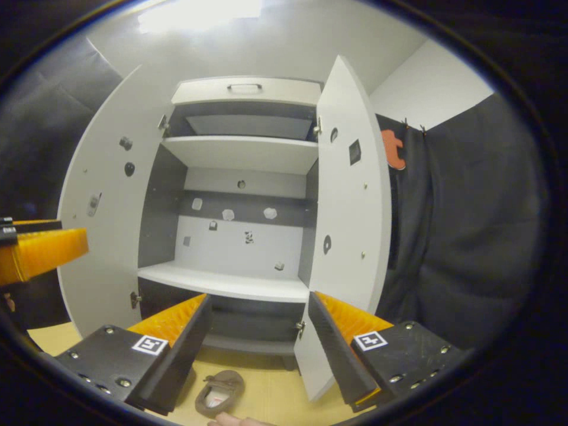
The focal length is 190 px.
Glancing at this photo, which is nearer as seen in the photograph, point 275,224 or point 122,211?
point 122,211

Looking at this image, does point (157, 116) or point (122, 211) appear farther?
point (157, 116)

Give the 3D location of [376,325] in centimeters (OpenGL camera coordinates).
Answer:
(5.8, -7.3, -8.4)

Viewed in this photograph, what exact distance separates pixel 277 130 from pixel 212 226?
0.503 metres

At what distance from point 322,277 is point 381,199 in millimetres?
216

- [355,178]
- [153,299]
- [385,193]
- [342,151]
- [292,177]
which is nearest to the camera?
[385,193]

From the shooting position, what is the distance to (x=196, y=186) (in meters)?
0.699

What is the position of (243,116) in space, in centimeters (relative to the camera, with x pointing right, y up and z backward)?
(-13.3, 39.9, -59.1)

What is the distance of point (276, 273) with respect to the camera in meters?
0.677

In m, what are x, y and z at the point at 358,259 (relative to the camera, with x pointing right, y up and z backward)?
(0.100, -0.068, -0.230)

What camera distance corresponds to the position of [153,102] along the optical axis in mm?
341

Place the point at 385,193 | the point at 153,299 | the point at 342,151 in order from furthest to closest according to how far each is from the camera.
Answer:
1. the point at 153,299
2. the point at 342,151
3. the point at 385,193

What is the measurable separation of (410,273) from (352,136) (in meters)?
0.977

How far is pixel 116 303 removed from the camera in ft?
0.859

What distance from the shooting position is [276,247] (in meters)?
0.691

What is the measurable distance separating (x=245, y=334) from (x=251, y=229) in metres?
0.423

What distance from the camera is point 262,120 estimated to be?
0.625 m

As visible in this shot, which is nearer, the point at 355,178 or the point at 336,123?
the point at 355,178

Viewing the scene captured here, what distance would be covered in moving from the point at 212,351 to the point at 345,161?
0.716 meters

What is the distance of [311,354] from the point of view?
26.6cm

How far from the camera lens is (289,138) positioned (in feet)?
2.477

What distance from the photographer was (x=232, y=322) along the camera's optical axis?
519 mm

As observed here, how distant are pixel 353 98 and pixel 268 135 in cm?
54.7
